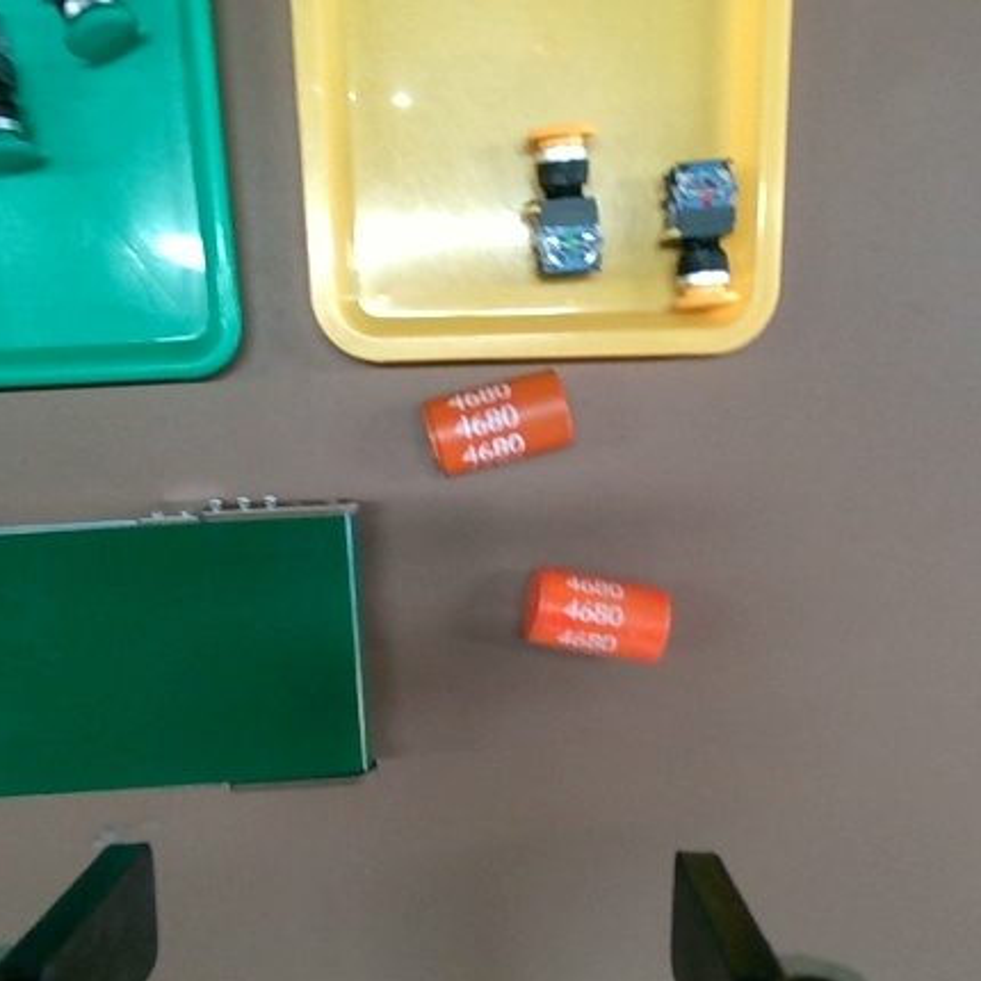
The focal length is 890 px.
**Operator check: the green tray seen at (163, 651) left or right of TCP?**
left

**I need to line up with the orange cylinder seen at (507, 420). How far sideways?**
2.9 centimetres to the right

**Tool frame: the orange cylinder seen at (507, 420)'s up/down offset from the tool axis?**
9.4 centimetres up

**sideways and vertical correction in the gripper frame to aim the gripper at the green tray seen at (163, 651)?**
15.8 centimetres to the left / 3.1 centimetres down

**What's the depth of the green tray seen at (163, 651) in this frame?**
47.9 centimetres

